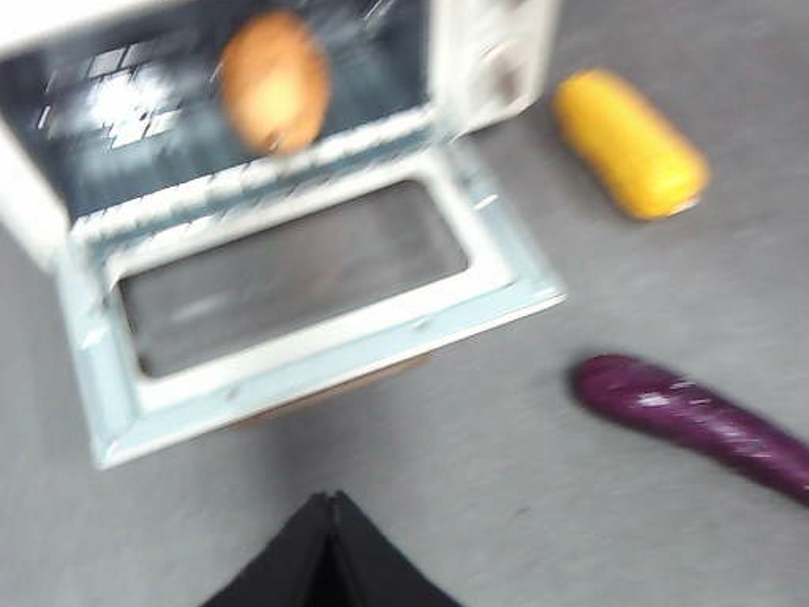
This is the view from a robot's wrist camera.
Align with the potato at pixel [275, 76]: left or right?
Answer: I'm going with left.
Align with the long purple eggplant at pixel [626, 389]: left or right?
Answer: I'm going with right.
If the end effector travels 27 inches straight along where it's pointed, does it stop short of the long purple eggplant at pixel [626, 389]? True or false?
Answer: False.
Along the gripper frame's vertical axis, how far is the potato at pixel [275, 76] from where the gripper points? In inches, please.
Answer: The up/down move of the end effector in its own frame that lines it up with the potato at pixel [275, 76] is 3.3 inches up.
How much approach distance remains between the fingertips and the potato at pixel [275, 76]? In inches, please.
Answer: Around 13.4 inches to go.
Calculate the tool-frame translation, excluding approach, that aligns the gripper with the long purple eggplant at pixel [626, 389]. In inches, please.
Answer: Move the gripper 6.8 inches right and 3.4 inches down.
